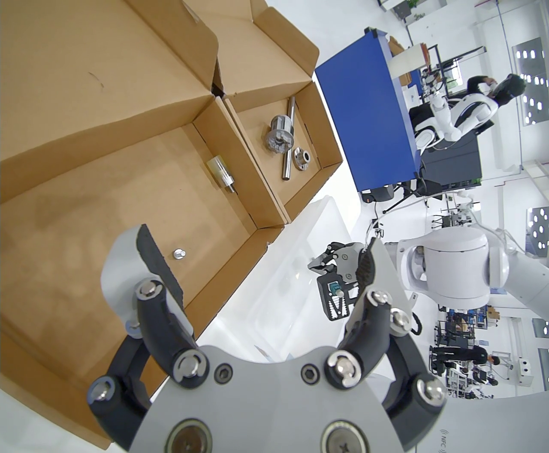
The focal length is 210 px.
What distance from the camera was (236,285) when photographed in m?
0.263

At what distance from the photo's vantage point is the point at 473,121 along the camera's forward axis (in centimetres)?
153.6

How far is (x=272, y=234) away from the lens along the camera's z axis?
13.17 inches

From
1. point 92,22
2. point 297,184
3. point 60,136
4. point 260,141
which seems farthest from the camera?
point 297,184

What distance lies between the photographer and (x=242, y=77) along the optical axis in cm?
31.7

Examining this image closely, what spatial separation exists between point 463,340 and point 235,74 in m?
7.345

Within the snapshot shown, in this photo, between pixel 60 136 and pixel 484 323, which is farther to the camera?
pixel 484 323

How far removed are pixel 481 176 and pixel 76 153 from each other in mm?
6448

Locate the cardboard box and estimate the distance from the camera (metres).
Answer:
(85, 206), 0.204 metres

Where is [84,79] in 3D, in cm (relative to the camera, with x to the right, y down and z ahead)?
(-16.8, -14.0, 17.3)

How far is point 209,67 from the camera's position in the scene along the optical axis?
242 millimetres

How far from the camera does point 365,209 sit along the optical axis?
2533 millimetres

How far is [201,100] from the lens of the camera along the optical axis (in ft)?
0.839

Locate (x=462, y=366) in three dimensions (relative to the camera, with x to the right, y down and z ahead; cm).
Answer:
(440.2, 304.0, 419.8)

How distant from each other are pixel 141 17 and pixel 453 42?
7816 mm

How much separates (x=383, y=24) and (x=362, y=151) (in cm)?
650.1

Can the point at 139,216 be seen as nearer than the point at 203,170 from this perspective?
Yes

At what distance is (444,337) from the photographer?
502.8 centimetres
